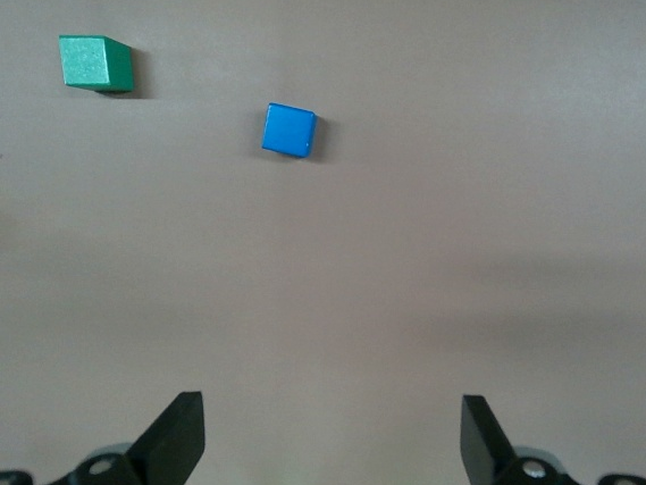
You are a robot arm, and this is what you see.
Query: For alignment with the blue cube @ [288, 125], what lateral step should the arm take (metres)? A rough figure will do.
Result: Left: 0.07m
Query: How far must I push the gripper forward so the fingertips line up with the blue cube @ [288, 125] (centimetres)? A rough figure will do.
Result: 33cm
